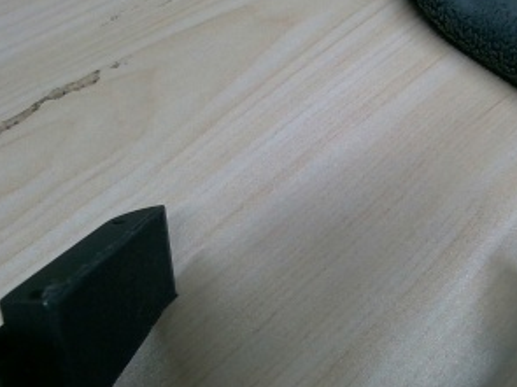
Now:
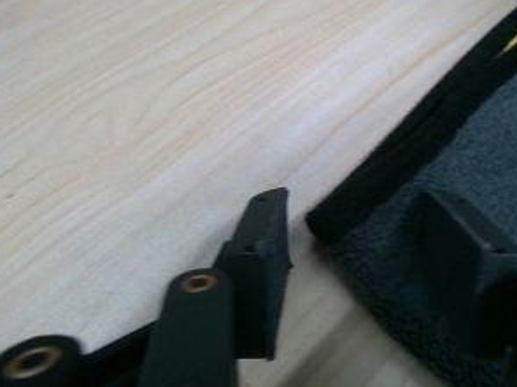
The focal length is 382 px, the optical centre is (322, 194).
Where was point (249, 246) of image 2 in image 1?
on the gripper
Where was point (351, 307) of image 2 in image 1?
out of view
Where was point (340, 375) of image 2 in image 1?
out of view
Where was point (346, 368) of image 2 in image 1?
out of view
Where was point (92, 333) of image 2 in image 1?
out of view
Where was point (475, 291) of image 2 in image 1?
on the gripper
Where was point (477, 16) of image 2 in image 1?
out of view
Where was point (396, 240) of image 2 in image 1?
out of view
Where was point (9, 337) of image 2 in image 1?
out of view
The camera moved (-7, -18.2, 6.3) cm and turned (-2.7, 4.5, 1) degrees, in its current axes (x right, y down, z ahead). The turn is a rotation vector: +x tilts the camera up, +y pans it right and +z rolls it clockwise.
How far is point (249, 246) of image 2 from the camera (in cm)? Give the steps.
In image 1: it moves with the camera, so can't triangulate
Estimated depth ≈ 7.2 cm
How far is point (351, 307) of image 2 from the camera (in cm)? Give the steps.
In image 1: out of view, so can't triangulate
Estimated depth ≈ 10.6 cm
